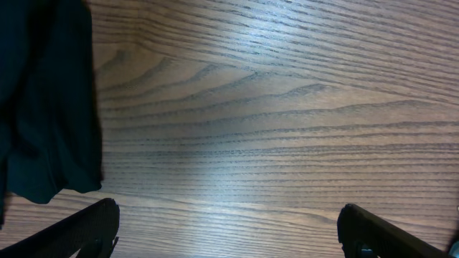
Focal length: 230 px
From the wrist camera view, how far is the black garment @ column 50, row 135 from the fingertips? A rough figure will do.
13 cm.
